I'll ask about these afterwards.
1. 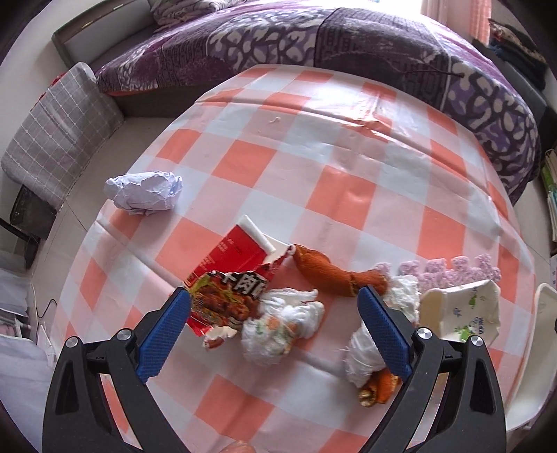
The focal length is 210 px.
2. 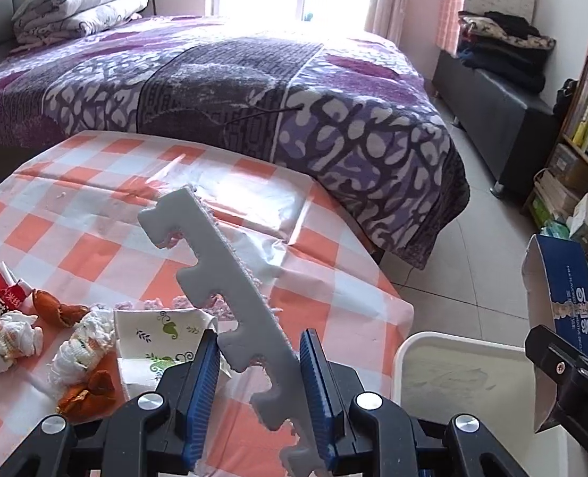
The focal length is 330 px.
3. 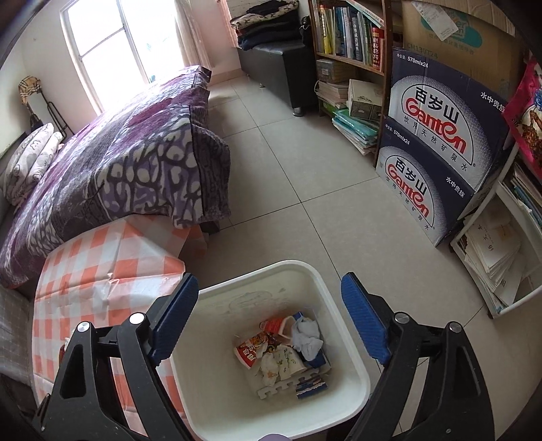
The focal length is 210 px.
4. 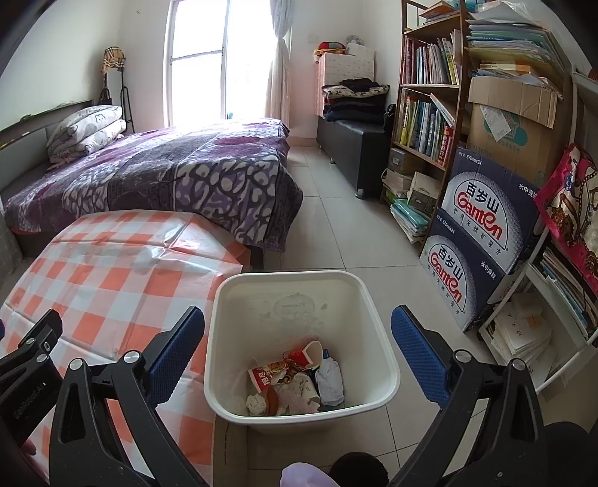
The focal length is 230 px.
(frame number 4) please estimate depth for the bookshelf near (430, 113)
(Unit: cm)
About 74.5 cm

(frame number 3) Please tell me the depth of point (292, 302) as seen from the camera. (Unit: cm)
About 37.8 cm

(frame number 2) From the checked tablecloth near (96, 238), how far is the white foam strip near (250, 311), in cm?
About 29.0 cm

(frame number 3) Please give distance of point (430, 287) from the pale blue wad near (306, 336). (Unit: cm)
About 38.0 cm

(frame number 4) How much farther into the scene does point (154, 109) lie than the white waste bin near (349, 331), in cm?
About 159.7 cm

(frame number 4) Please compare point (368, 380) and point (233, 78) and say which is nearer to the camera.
Point (368, 380)

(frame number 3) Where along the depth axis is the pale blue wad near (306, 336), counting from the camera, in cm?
About 35.1 cm

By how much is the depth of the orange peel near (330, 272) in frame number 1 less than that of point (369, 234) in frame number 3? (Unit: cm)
41.3 cm

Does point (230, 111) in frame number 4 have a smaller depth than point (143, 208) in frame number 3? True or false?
False

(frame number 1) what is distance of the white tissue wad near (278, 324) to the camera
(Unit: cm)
About 12.5 cm

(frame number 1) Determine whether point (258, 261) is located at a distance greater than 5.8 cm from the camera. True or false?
True

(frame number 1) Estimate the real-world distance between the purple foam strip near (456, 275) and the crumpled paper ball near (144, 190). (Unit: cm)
About 32.0 cm

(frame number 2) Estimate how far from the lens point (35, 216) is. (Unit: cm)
About 32.5 cm

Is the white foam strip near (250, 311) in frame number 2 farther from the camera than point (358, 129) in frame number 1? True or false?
False

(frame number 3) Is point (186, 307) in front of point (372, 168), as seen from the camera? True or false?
True

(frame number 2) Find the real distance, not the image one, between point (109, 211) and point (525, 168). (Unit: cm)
About 123.8 cm

